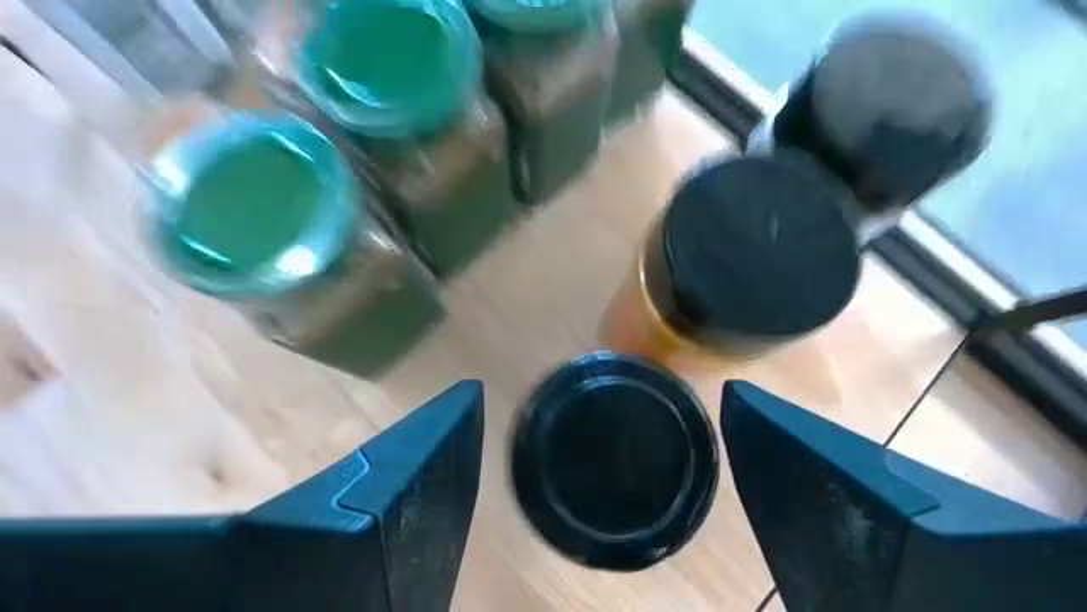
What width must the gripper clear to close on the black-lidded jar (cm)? It's about 4.3 cm across.
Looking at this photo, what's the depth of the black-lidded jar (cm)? The camera is 11.2 cm from the black-lidded jar.
